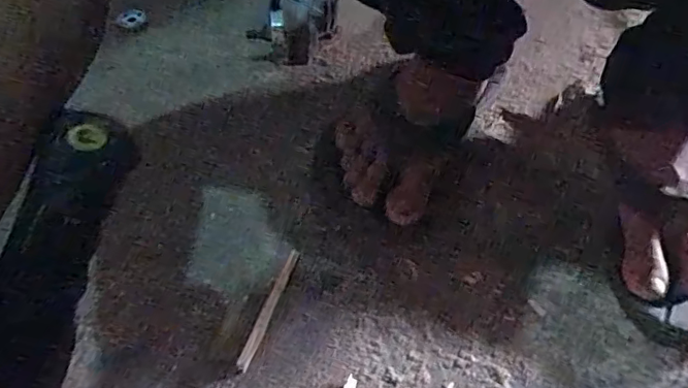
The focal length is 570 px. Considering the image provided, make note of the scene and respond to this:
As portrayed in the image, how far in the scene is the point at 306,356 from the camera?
0.393 meters

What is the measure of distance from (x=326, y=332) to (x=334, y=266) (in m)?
0.051

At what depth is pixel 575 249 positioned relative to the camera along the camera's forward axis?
0.449 m

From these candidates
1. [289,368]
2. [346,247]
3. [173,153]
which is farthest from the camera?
[173,153]

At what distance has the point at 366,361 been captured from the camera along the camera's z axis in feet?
1.289

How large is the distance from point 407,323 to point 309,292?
74mm

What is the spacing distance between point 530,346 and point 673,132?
0.195 m

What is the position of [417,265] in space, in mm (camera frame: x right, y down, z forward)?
(55, 54, 435)

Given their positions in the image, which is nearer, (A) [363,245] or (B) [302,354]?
(B) [302,354]

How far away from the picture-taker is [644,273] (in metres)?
0.413

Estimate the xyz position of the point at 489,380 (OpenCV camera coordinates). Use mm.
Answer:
(99, 126, 390)

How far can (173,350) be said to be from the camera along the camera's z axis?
0.389 m

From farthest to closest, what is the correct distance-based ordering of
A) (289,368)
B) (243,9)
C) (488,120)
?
(243,9)
(488,120)
(289,368)

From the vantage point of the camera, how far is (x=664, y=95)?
435mm

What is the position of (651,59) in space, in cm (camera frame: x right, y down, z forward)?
(23.4, -10.2, 43.6)

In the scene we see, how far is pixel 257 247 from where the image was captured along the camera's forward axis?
44.2cm

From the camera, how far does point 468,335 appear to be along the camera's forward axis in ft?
1.344

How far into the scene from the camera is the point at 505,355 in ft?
1.313

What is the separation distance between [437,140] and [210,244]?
200 mm

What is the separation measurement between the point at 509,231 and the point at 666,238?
112 mm

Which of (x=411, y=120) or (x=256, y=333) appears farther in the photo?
(x=411, y=120)

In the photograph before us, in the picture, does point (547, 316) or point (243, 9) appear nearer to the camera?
point (547, 316)

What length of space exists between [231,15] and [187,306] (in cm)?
46.0
